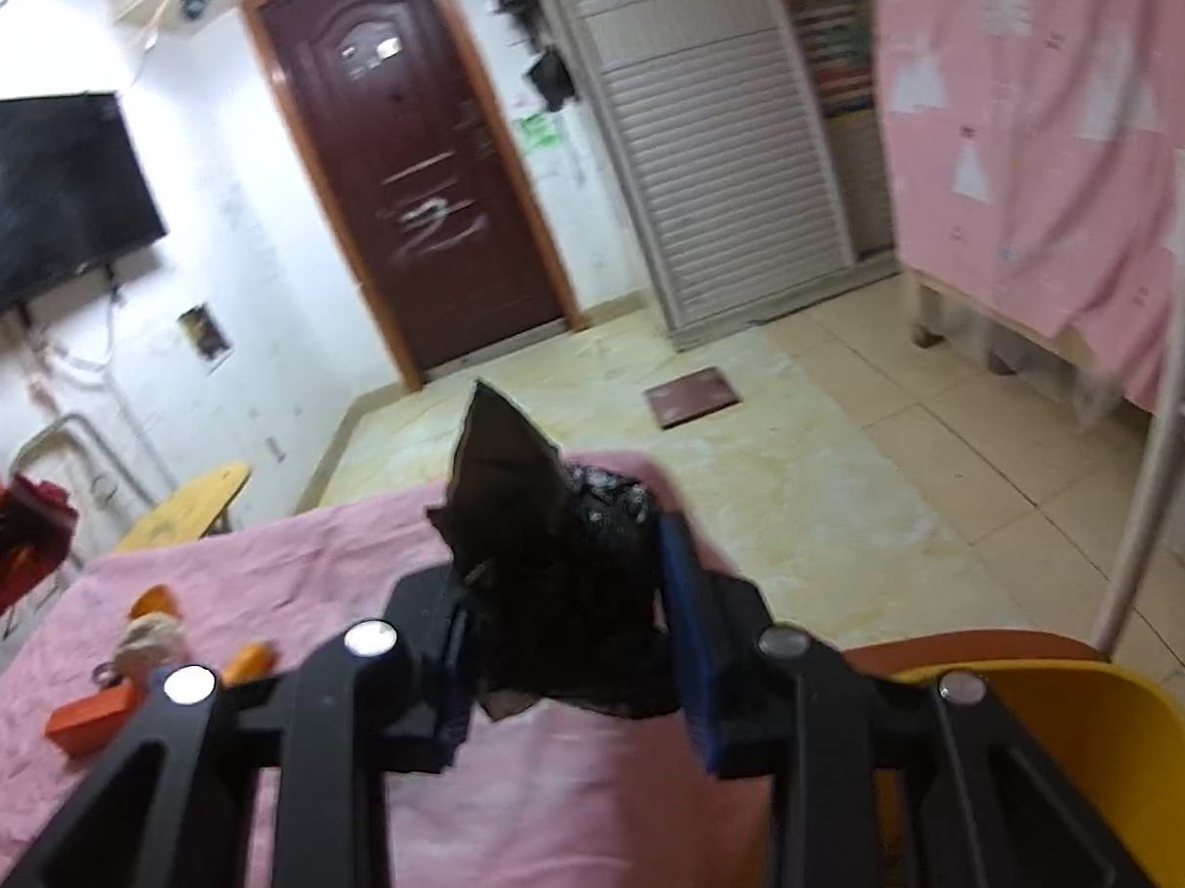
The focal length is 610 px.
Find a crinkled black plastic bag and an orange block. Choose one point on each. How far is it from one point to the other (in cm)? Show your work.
Crinkled black plastic bag: at (550, 539), depth ~ 9.8 cm
Orange block: at (102, 712), depth ~ 22.2 cm
Difference in the image plane ~ 30.3 cm
Depth difference = 22.2 - 9.8 = 12.4 cm
Distance = sqrt(difference in the image plane**2 + depth difference**2) = sqrt(30.3**2 + 12.4**2) = 32.7 cm
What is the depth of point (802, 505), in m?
1.273
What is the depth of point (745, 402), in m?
1.728
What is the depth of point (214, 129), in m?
2.129
